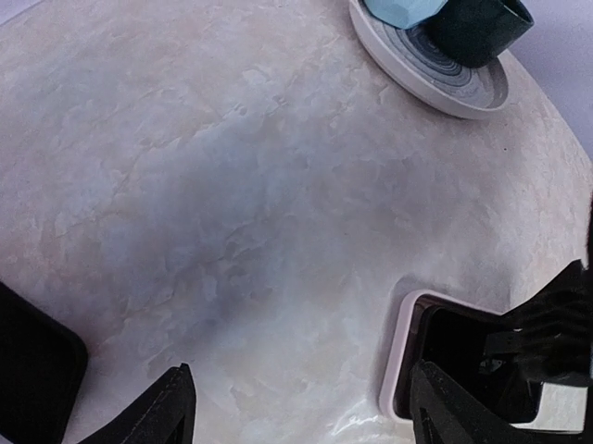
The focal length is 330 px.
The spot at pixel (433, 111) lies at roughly 0.25 metres from the camera.
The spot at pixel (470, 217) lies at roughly 0.23 metres from the camera.
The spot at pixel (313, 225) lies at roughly 0.19 metres from the camera.
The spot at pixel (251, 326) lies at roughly 0.16 metres from the camera.
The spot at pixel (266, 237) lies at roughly 0.18 metres from the camera.
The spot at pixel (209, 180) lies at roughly 0.18 metres from the camera.
